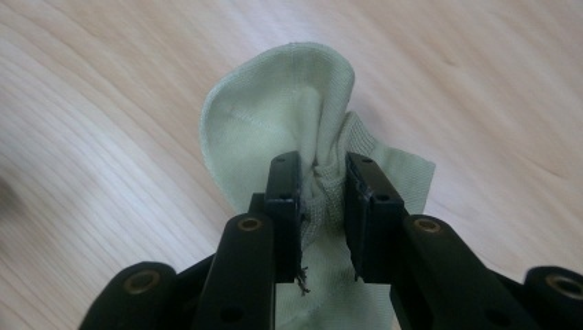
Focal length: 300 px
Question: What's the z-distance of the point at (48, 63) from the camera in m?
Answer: 0.164

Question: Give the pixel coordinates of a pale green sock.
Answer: (275, 103)

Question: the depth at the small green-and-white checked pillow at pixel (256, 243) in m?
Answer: No small green-and-white checked pillow visible

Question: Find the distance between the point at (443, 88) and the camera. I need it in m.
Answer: 0.184

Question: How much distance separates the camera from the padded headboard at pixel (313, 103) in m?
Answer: Padded headboard not visible

